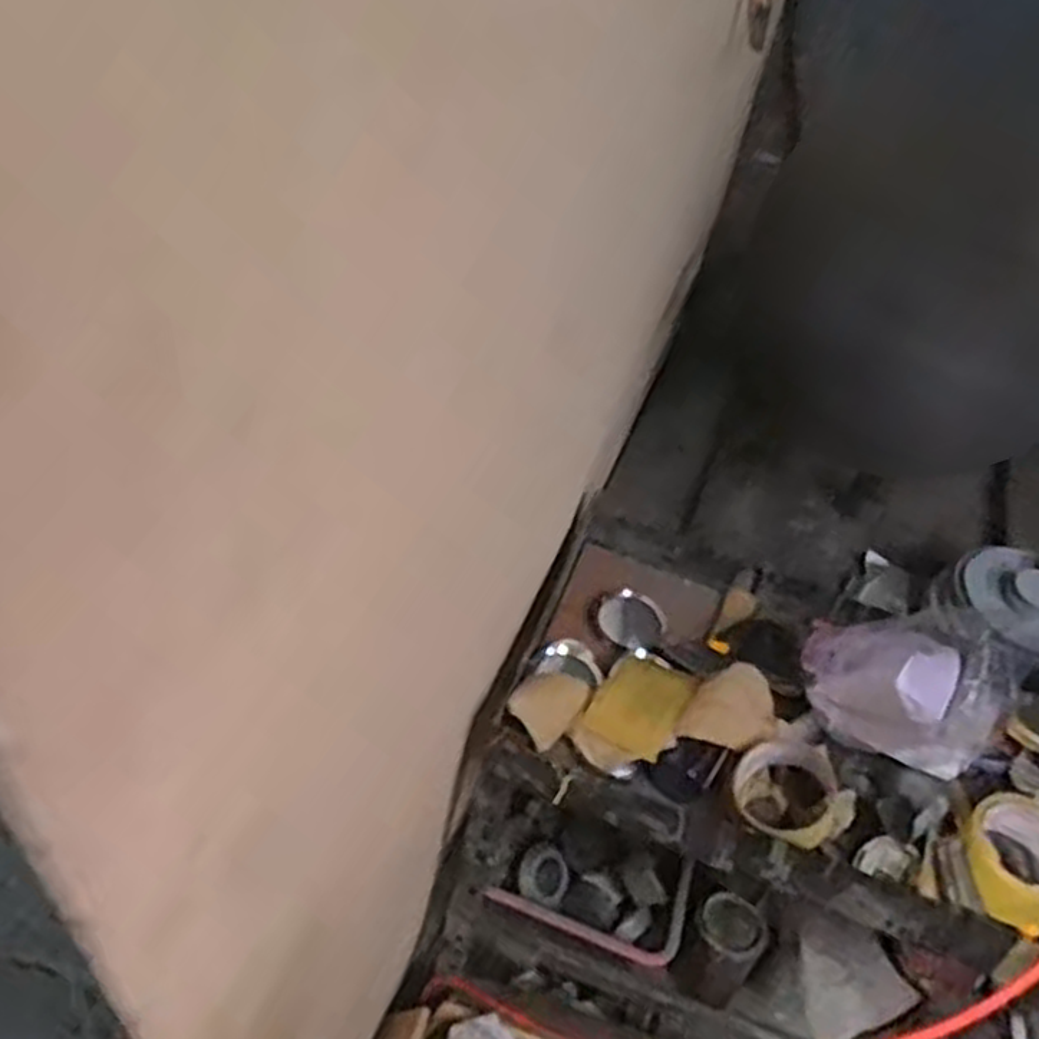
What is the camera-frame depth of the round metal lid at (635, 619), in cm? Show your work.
Edge pixels: (595, 619), (666, 619)
True size across the line of sight ≈ 7.1 cm
Size in pixels = 666 - 595 = 71 px
Focal length ≈ 990 px
Depth = focal length × true size / size in pixels = 990 × 7.1 / 71 = 99.0 cm
